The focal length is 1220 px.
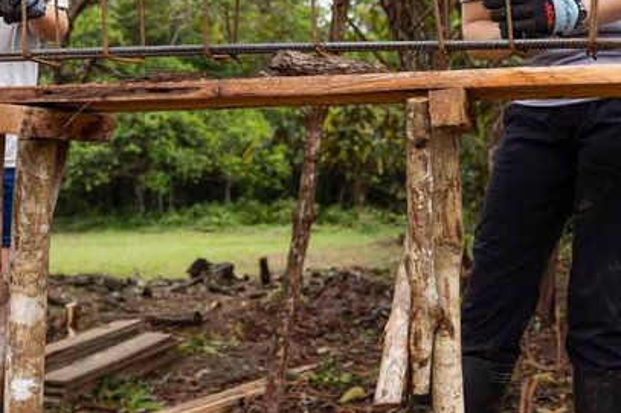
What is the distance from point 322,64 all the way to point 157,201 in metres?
23.6

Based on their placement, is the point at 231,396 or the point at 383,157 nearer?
the point at 231,396

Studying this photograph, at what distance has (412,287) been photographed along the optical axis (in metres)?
2.40

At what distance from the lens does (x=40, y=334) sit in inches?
111

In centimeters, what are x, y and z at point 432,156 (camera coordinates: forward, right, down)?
(243, 24, -10)

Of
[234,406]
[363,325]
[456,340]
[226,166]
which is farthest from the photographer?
[226,166]

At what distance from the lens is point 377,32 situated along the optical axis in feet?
28.2

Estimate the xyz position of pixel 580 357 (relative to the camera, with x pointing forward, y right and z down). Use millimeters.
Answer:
(2856, 634, 357)

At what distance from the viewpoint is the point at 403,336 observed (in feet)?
20.1

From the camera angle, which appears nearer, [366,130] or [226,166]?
[366,130]

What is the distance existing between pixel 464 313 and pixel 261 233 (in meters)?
17.8

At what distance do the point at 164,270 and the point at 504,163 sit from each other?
37.2 feet

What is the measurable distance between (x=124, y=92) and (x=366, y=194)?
1931 cm

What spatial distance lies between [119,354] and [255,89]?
5.15 meters

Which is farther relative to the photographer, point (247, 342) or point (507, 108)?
point (247, 342)

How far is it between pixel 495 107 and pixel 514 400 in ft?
5.82

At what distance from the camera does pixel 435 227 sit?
242 centimetres

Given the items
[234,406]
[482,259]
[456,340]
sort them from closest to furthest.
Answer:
[456,340] → [482,259] → [234,406]

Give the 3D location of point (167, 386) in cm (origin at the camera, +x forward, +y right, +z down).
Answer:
(740, -82, 104)

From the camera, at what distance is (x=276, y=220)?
23347 millimetres

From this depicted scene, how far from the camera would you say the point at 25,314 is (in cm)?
279

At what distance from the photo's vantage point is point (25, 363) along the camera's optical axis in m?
2.79

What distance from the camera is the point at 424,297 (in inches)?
94.4
